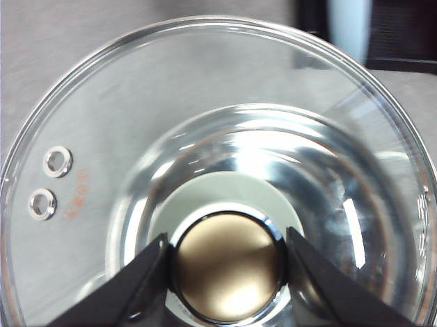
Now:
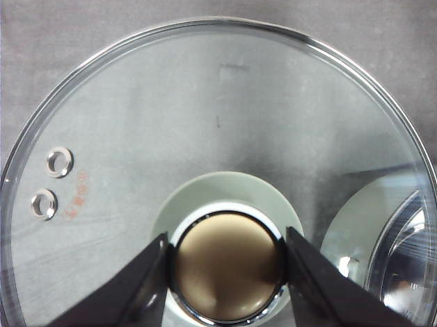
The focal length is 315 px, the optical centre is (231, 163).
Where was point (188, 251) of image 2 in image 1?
moved
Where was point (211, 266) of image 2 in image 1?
moved
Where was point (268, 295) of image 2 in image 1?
moved
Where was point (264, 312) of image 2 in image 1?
moved
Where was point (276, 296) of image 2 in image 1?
moved
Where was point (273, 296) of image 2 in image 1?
moved
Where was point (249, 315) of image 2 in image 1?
moved
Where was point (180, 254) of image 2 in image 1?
moved
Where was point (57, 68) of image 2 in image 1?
out of view
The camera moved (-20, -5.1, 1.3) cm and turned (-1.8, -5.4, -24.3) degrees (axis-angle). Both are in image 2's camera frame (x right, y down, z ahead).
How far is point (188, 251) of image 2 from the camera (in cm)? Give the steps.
In image 1: it moved, so can't triangulate
Depth by eye ≈ 11.3 cm
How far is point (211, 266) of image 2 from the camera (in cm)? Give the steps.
In image 1: it moved, so can't triangulate
Depth by eye ≈ 11.2 cm
